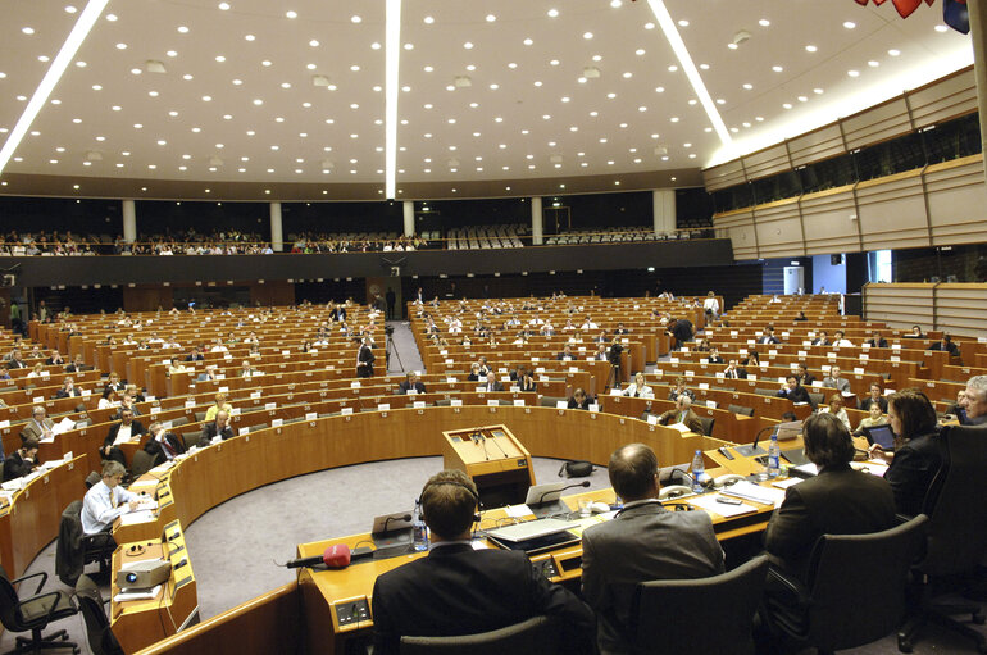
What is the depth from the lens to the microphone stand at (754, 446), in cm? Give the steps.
Edge pixels: (740, 454), (778, 428)
True span parallel to the image plane: about 37.8 cm
Span in pixels = sqrt((778 - 740)^2 + (454 - 428)^2) = 46 px
Focal length: about 620 px
Distance from the camera = focal length * true span / span in pixels = 620 * 37.8 / 46 = 509.5 cm
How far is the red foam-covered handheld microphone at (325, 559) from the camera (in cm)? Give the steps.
Edge pixels: (285, 563), (350, 563)
True span parallel to the image plane: about 31.0 cm
Span in pixels = 350 - 285 = 65 px
Distance from the camera = focal length * true span / span in pixels = 620 * 31.0 / 65 = 295.7 cm
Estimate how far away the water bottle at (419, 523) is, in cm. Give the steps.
Edge pixels: (416, 500), (421, 551)
True span parallel to the image plane: about 27.8 cm
Span in pixels = sqrt((421 - 416)^2 + (551 - 500)^2) = 51 px
Distance from the camera = focal length * true span / span in pixels = 620 * 27.8 / 51 = 338.0 cm
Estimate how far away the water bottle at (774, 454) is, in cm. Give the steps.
Edge pixels: (774, 433), (774, 477)
True span parallel to the image plane: about 29.3 cm
Span in pixels = 477 - 433 = 44 px
Distance from the camera = focal length * true span / span in pixels = 620 * 29.3 / 44 = 412.9 cm
